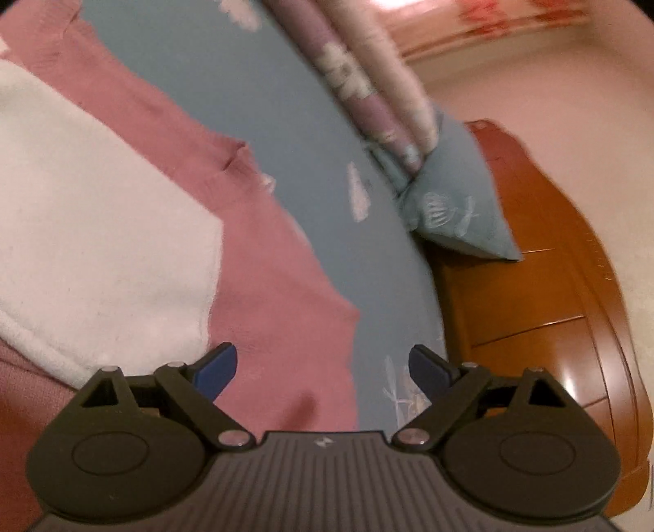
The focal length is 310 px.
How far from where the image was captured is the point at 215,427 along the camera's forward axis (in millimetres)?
63

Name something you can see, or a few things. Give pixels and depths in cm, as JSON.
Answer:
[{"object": "pink-and-white garment", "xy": [262, 294], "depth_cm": 19.5}]

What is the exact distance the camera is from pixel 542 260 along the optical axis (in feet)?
2.561

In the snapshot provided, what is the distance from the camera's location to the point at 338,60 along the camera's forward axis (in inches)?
21.67

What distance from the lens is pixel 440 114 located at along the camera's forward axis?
34.01 inches

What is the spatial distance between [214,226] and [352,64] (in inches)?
24.55

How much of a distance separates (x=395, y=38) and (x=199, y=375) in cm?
222.9

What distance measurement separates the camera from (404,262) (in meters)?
0.648

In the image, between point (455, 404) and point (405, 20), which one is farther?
point (405, 20)

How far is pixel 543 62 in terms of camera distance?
1.326 m

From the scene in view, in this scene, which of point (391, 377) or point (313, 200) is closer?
point (313, 200)

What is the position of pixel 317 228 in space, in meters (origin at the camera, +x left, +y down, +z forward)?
(0.007, -0.054, 0.330)

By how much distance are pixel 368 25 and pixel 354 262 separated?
0.557m

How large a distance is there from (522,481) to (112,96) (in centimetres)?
24.2

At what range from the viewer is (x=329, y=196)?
38.8 centimetres

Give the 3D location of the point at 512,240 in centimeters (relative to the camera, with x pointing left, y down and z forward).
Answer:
(-59.0, -11.4, 81.4)

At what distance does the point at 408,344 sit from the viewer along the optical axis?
1.674ft

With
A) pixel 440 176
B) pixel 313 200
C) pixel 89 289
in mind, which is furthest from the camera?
pixel 440 176
